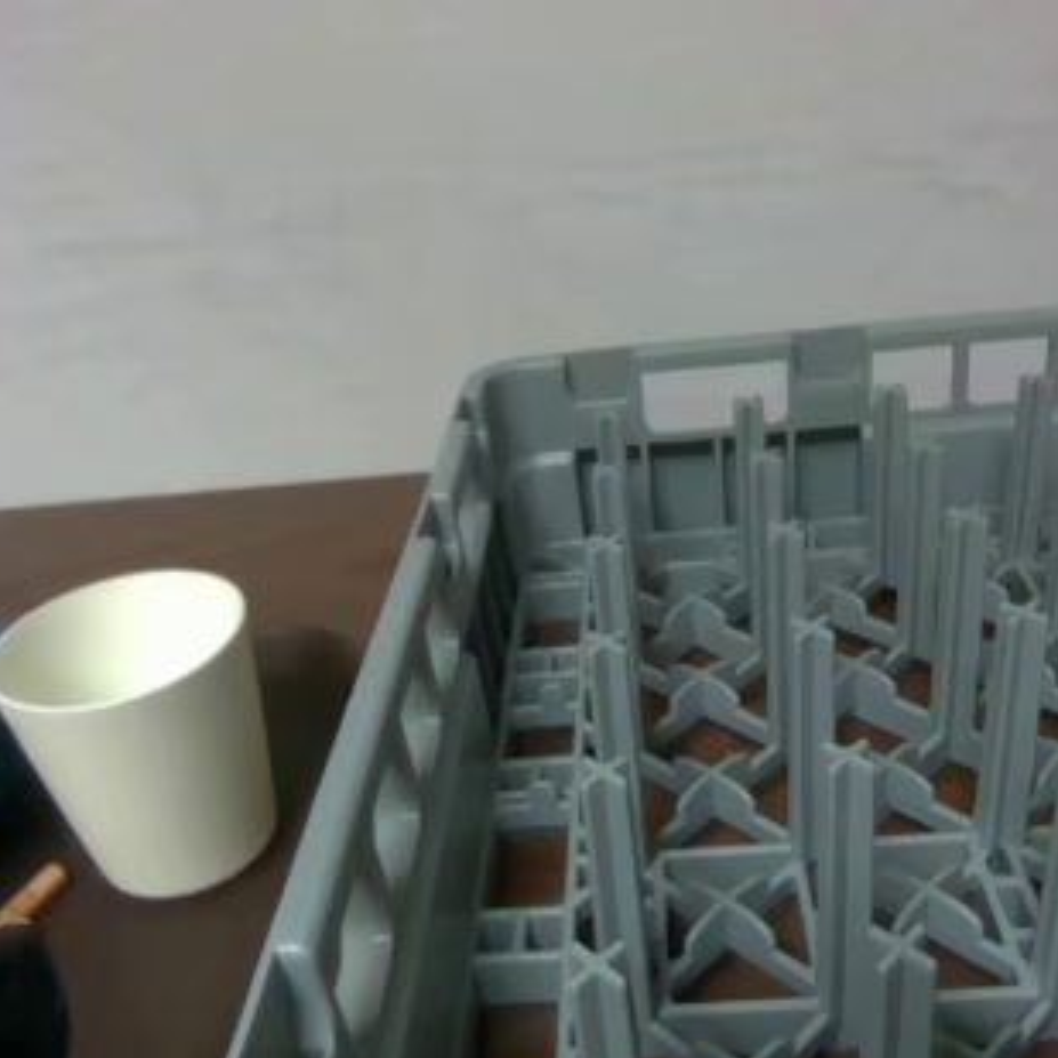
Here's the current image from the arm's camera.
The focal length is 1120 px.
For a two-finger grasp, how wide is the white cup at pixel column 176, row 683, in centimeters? 6.5 cm.
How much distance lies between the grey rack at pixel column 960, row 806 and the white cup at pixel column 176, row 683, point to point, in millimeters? 235 mm.
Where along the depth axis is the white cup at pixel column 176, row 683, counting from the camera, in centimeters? 30.5 cm.
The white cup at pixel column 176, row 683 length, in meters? 0.101 m.
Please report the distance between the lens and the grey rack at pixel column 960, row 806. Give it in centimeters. 34.4 cm.
